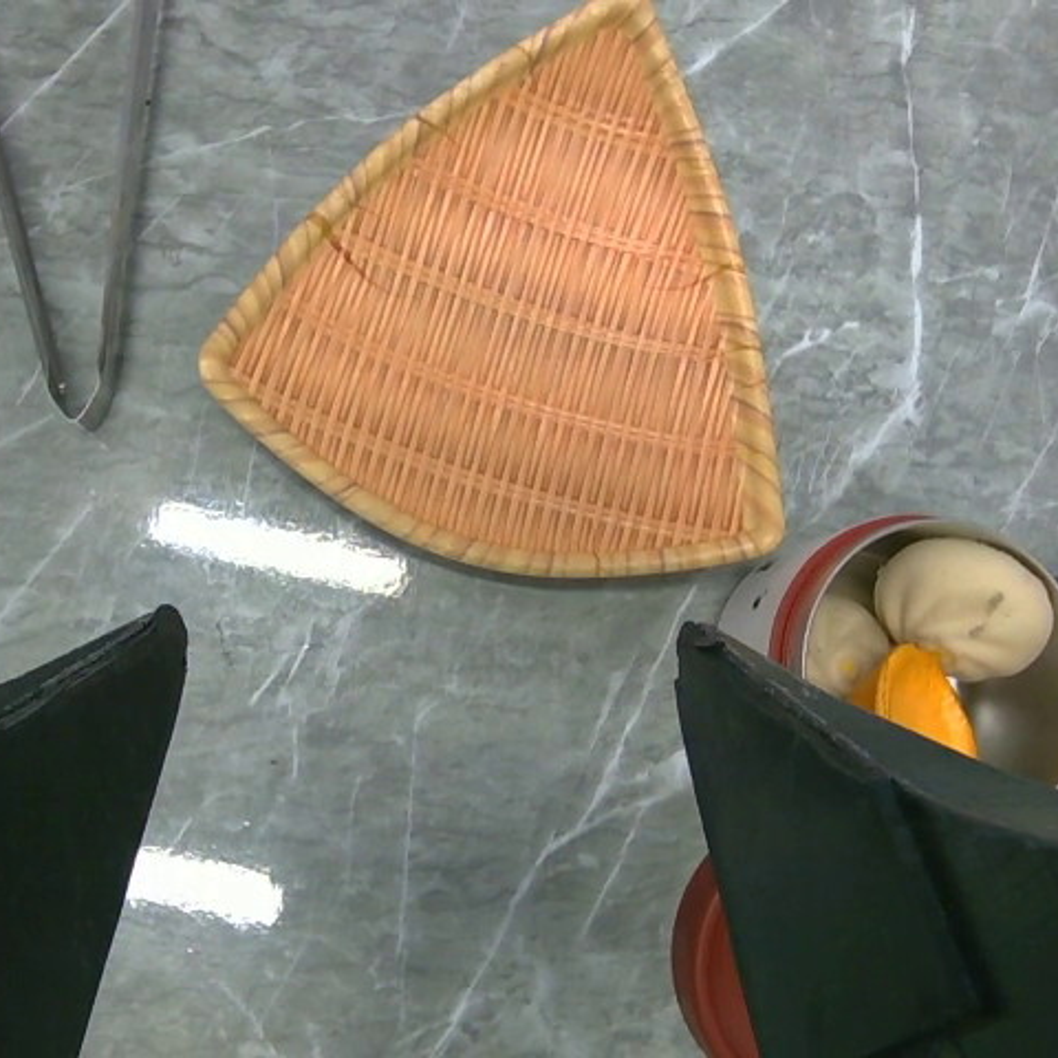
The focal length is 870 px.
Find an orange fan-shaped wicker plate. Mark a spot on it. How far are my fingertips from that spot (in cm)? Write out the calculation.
Where the fingertips would meet: at (427, 637), depth: about 14.9 cm
Orange fan-shaped wicker plate: at (521, 331), depth: about 36.5 cm
Ahead = object depth - fingertip depth = 36.5 - 14.9 = 21.6 cm
Right of the fingertips: about 3.1 cm
Down from the fingertips: about -10.3 cm
Total distance = sqrt(ahead^2 + right^2 + down^2) = sqrt(21.6^2 + 3.1^2 + (-10.3)^2) = 24.1 cm
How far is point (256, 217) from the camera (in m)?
0.369
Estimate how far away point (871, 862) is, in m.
0.079
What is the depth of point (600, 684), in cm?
35.9
